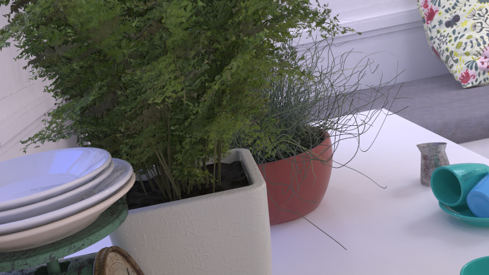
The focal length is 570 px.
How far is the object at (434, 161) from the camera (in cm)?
93.5
